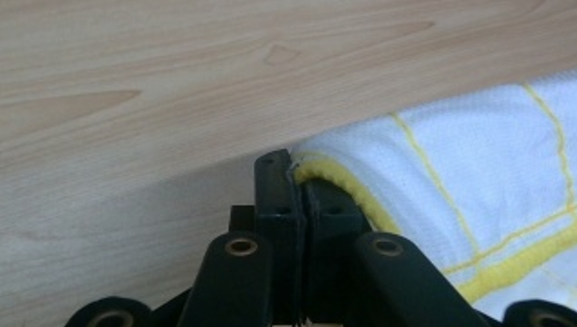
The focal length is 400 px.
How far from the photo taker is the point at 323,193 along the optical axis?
0.09 metres

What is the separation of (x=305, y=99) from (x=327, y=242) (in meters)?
0.12

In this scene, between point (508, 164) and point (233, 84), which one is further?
point (233, 84)

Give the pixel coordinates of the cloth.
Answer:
[496,178]

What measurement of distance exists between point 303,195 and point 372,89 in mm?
127

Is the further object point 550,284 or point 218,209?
point 550,284

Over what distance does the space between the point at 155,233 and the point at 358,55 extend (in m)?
0.14

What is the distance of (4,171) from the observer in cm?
14.3

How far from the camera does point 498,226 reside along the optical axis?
163 millimetres

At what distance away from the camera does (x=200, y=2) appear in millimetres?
206

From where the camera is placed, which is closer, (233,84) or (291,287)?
(291,287)

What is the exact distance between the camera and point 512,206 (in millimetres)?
169

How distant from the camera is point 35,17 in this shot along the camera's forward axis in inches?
6.95

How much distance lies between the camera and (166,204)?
15.4 centimetres

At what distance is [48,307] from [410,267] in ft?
0.40

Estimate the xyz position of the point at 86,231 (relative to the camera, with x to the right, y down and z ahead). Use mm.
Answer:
(-76, 26, 142)

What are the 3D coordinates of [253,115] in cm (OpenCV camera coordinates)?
(-1.7, -2.2, 18.3)

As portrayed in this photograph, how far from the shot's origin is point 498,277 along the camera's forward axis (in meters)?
0.16
